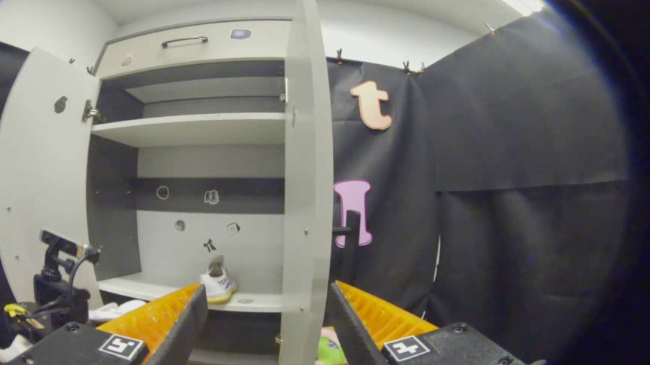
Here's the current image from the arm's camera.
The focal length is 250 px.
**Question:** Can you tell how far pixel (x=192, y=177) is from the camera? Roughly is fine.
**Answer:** about 67 cm

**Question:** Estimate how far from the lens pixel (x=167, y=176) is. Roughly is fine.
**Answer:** about 65 cm

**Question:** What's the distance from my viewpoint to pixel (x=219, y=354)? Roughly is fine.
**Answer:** about 42 cm

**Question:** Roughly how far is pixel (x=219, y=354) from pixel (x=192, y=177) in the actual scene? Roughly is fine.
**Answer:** about 60 cm

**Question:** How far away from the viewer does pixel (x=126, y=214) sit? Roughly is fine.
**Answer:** about 54 cm

